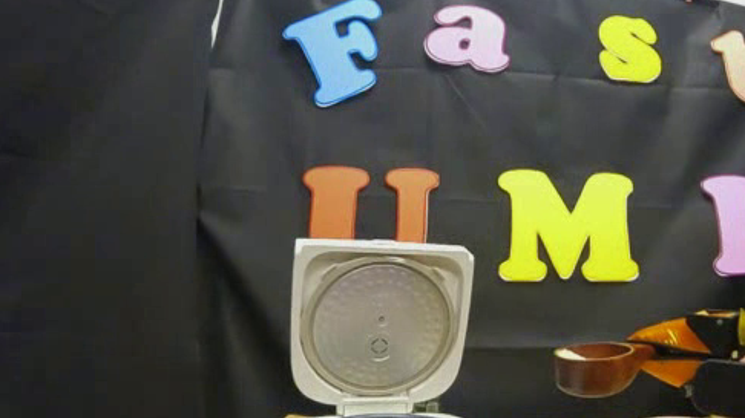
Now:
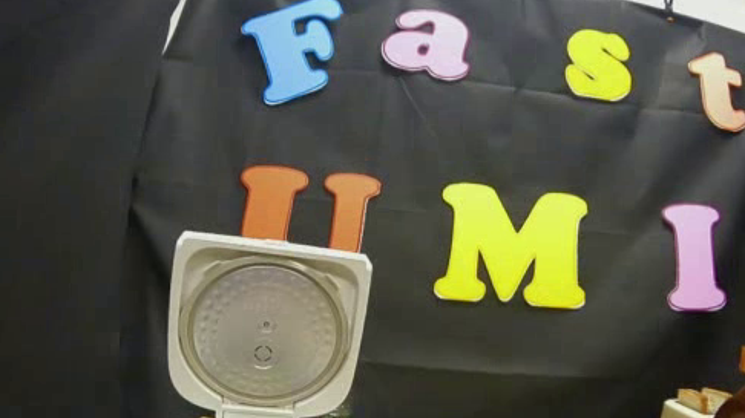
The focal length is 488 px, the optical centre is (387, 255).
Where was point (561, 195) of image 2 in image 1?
[608, 175]
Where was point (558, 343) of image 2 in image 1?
[618, 314]
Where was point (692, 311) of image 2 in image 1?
[736, 276]
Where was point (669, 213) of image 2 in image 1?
[707, 185]
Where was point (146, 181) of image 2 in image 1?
[209, 189]
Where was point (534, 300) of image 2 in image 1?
[592, 276]
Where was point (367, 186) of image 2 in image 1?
[426, 179]
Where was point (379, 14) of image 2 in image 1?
[416, 12]
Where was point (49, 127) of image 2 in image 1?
[111, 144]
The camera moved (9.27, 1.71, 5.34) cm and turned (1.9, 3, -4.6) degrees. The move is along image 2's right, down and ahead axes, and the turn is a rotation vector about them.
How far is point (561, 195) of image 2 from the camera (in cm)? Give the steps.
Same point in image 1: (608, 175)
Lens distortion: too large to triangulate
Depth by eye ~ 108.1 cm
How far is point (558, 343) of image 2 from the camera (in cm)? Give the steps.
Same point in image 1: (618, 314)
Lens distortion: too large to triangulate
Depth by eye ~ 102.2 cm
